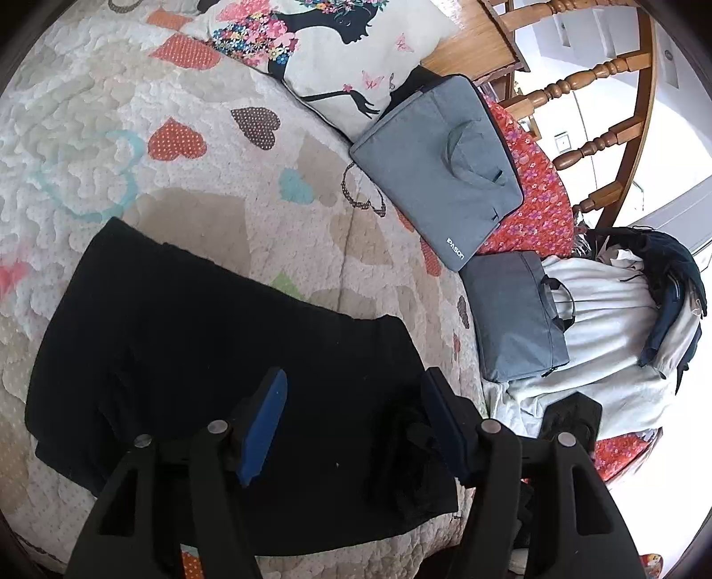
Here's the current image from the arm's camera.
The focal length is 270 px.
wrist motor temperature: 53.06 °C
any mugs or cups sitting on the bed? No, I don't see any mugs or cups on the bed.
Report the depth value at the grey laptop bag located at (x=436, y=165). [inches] Along the camera's viewing axis, the grey laptop bag located at (x=436, y=165) is 17.9 inches out.
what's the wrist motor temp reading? 53.06 °C
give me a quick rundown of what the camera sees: A black fabric item is spread on a bed with a heart-patterned quilt, with black gripper fingers in the foreground. Further back are two grey bags, a pillow with a black cat design, some red floral fabric and a pale blanket with dark clothing on it. A wooden frame with turned spindles stands at the top right.
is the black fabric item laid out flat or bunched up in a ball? It's laid out mostly flat, with some folds and wrinkles.
